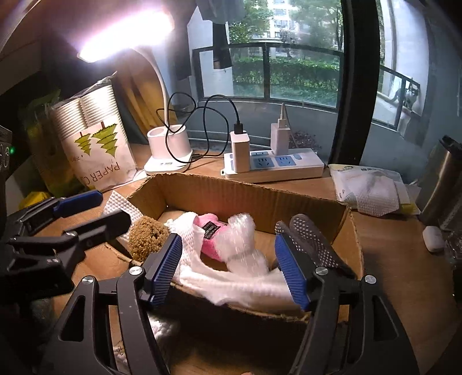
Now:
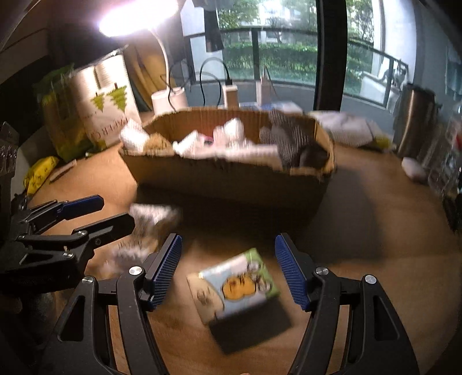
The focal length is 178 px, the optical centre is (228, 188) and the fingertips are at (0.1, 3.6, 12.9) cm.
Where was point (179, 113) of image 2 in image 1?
[175, 175]
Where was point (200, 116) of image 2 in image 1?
[201, 185]
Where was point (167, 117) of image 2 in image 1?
[160, 178]
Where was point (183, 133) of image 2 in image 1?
[180, 198]
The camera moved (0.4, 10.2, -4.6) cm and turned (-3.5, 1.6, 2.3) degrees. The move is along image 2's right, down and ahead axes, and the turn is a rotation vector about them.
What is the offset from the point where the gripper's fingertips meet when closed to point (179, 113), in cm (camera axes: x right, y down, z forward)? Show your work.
In image 1: (175, 175)
Lens distortion: too large to triangulate
Depth ≈ 28.2 cm
Right of the camera ≈ -8.5 cm
Down from the camera ≈ -13.1 cm
Offset = (right, down, depth) − fingertips = (-8.5, -13.1, 28.2) − (0.1, 3.6, 12.9) = (-8.6, -16.7, 15.3) cm
Is that point where the fingertips would close? no
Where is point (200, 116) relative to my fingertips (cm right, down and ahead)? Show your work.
In image 1: (201, 185)
Lens distortion: too large to triangulate
Depth ≈ 27.6 cm
Right of the camera ≈ -4.6 cm
Down from the camera ≈ -11.9 cm
Offset = (right, down, depth) − fingertips = (-4.6, -11.9, 27.6) − (0.1, 3.6, 12.9) = (-4.7, -15.5, 14.7) cm
Is that point where the fingertips would close? no
